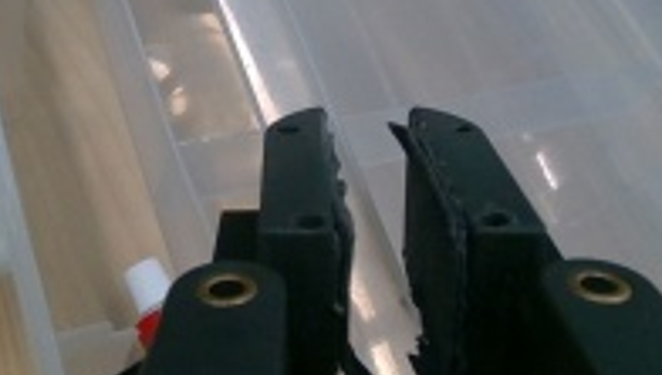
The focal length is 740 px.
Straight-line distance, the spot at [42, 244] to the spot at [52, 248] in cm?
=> 0.4
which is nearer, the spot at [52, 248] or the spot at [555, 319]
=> spot at [555, 319]
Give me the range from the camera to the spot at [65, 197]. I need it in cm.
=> 27.2
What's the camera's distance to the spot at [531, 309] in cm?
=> 7.5
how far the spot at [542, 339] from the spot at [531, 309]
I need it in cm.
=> 0.4
